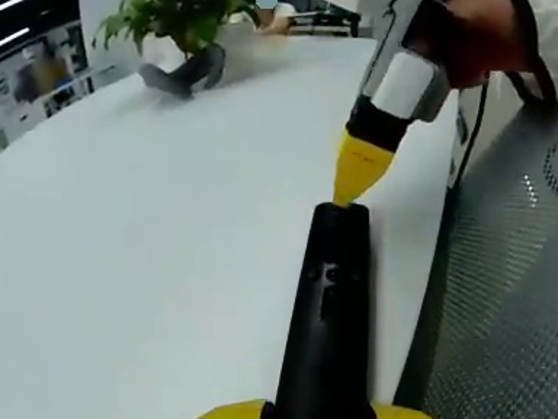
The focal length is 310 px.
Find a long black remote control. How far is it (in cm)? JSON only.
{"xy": [324, 319], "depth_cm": 13.1}
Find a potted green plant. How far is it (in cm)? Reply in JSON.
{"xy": [179, 9], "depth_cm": 40.9}
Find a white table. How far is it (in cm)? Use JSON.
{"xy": [103, 253], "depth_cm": 18.9}
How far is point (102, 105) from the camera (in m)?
0.562
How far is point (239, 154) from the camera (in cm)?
28.6
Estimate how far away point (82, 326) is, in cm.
14.3
